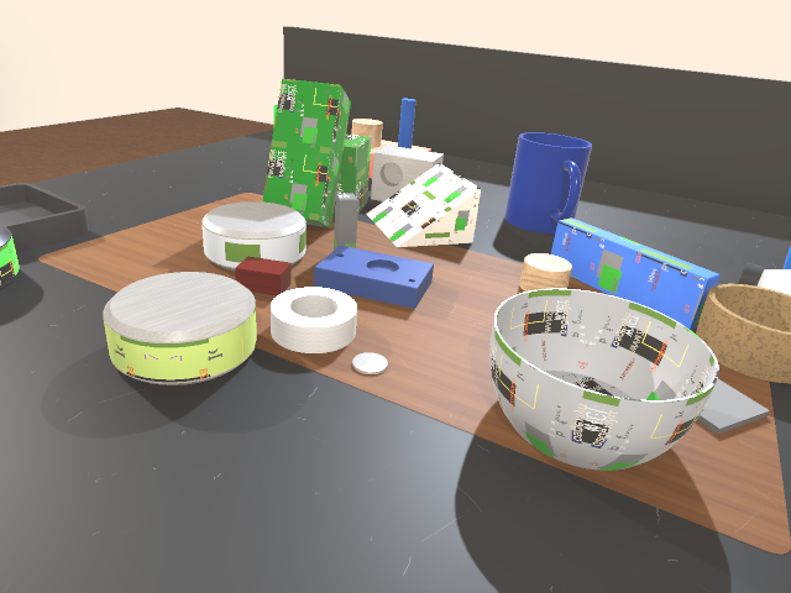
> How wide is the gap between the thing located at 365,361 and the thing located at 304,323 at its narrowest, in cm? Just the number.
1.4
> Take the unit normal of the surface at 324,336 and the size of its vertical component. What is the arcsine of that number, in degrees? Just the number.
0
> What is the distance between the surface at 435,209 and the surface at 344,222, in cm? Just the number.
11.2
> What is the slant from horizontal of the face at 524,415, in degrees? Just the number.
74
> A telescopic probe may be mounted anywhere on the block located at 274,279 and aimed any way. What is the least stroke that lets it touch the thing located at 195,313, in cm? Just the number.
4.3
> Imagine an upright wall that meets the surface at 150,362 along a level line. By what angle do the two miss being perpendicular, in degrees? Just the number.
90
